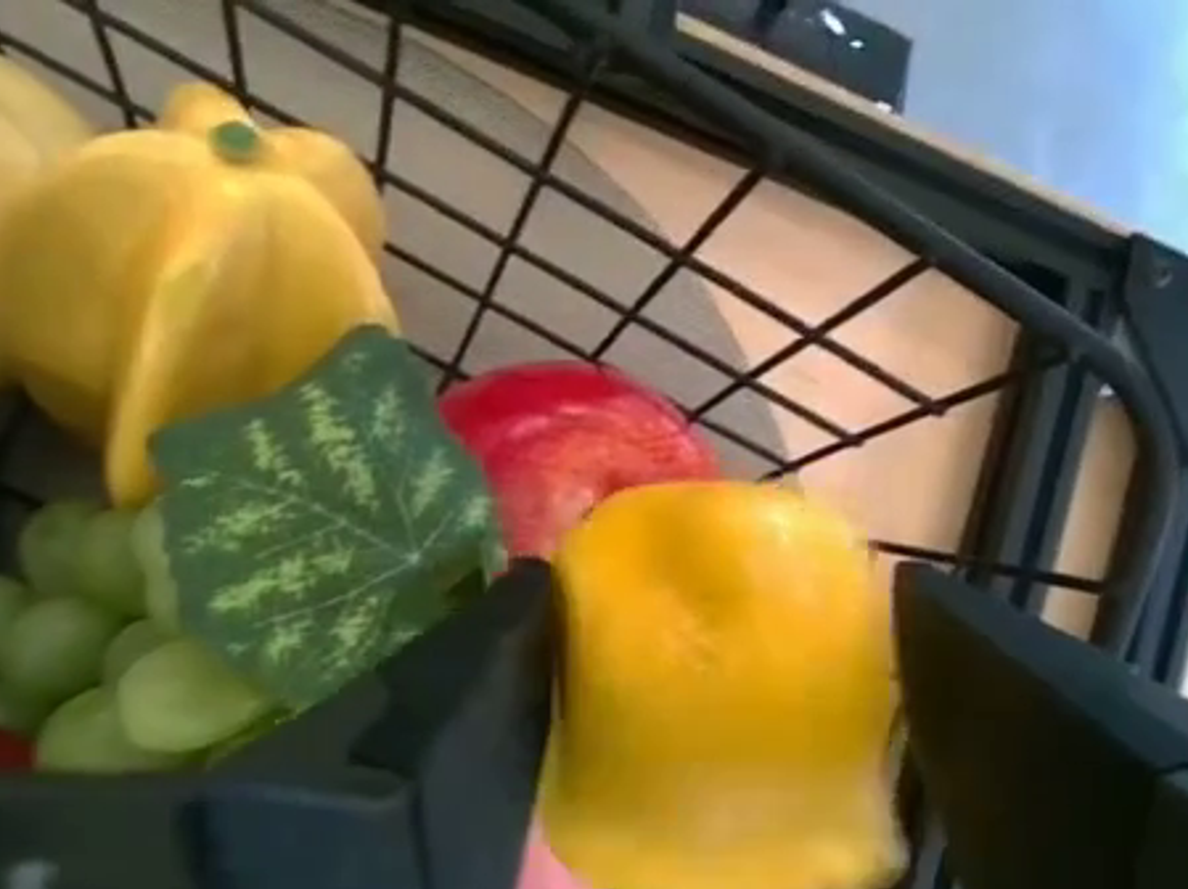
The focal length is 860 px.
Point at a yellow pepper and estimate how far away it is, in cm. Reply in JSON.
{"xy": [715, 779], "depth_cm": 9.6}
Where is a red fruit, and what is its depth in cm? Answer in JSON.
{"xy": [572, 435], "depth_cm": 16.1}
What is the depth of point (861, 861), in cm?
10.0
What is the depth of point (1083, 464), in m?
0.254
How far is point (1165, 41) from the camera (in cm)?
131.1
